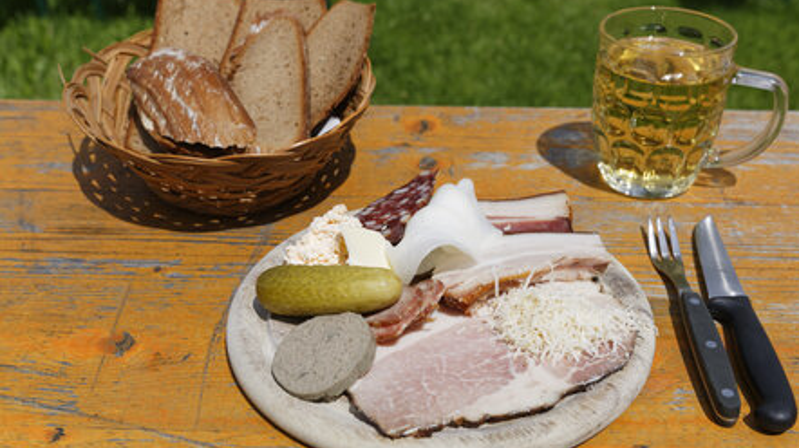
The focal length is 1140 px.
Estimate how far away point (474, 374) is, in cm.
72.4
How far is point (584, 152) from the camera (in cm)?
102.7
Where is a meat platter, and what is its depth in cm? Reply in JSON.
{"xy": [443, 441], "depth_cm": 69.3}
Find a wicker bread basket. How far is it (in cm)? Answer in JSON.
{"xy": [206, 172], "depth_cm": 82.7}
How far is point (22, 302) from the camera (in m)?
0.82
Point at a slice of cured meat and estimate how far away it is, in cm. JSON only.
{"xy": [469, 380], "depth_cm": 72.0}
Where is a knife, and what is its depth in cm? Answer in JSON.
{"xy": [745, 335], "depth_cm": 76.7}
